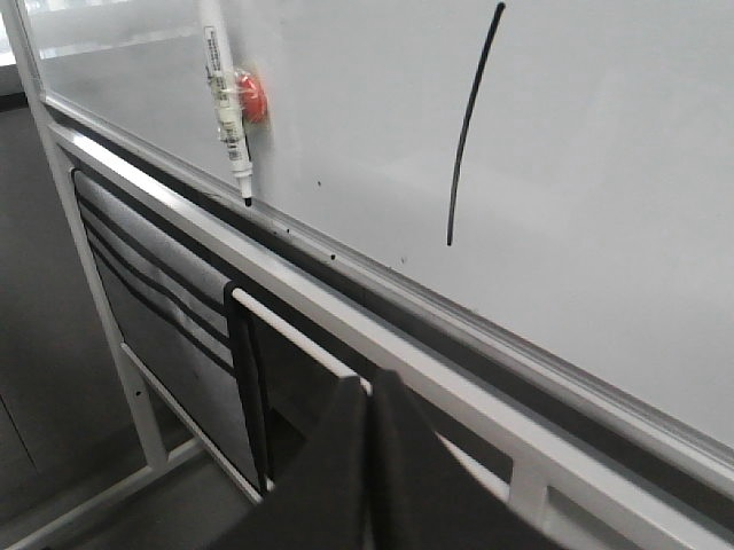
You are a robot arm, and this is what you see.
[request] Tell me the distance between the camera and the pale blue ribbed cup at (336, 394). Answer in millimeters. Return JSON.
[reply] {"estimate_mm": null}
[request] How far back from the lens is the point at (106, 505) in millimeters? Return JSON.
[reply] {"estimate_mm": 1116}
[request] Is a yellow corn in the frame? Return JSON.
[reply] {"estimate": false}
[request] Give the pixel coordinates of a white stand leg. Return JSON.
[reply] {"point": [95, 276]}
